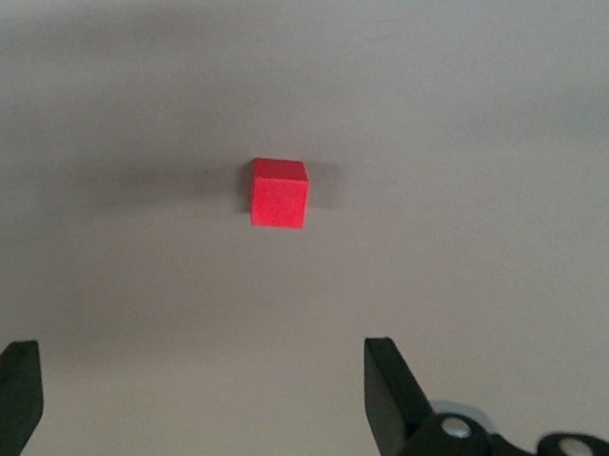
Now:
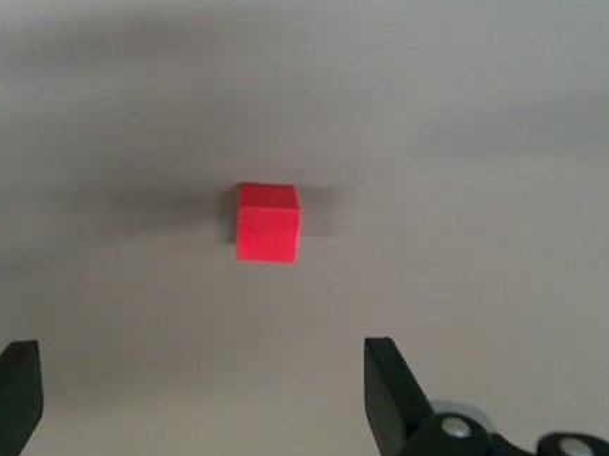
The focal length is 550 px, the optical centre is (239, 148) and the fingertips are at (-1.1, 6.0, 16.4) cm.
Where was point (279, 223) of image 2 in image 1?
[290, 194]
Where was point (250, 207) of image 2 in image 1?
[263, 180]
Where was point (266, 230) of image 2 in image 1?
[278, 200]
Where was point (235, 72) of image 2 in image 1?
[252, 59]
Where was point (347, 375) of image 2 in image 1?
[351, 336]
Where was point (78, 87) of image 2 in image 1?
[107, 69]
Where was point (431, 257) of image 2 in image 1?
[429, 229]
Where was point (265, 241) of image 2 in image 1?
[277, 210]
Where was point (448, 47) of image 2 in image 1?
[443, 41]
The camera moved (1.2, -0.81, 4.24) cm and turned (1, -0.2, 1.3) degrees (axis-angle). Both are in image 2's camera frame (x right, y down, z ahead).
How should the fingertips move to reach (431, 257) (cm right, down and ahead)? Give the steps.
In image 1: (429, 229)
Lens distortion: small
With the camera's turn undone = (429, 229) rotated by (-1, 0.2, -1.3) degrees = (434, 235)
Shift in y = 235 − 257 = -22 px
Pixels from centre = 235 − 148 = 87 px
Depth = (focal length × move down − pixels from centre × move ahead) / shift = (550 × (-0.81) − 87 × 4.24) / (-22) = (-445.5 − 368.88) / (-22) = -814.38 / (-22) = 37.0 cm
Right of the camera = (x − centre x) × depth / focal length = (431 − 239) × 37.0 / 550 = 12.9 cm
Down from the camera = (y − centre y) × depth / focal length = (257 − 148) × 37.0 / 550 = 7.3 cm
From the fingertips = (right, down, depth) − fingertips = (12.9, 7.3, 37.0) − (-1.1, 6.0, 16.4) = (14.0, 1.3, 20.6) cm
Between the fingers? no
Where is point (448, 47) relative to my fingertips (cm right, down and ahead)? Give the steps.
In image 1: (443, 41)
Lens distortion: small
With the camera's turn undone = (443, 41) rotated by (-1, 0.2, -1.3) degrees = (442, 46)
Shift in x = 442 − 448 = -6 px, too small to triangulate
Estimated depth ≈ 31.4 cm
Right of the camera = (x − centre x) × depth / focal length = (448 − 239) × 31.4 / 550 = 11.9 cm
Down from the camera = (y − centre y) × depth / focal length = (47 − 148) × 31.4 / 550 = -5.8 cm
From the fingertips = (right, down, depth) − fingertips = (11.9, -5.8, 31.4) − (-1.1, 6.0, 16.4) = (13.0, -11.8, 15.0) cm
Between the fingers? no
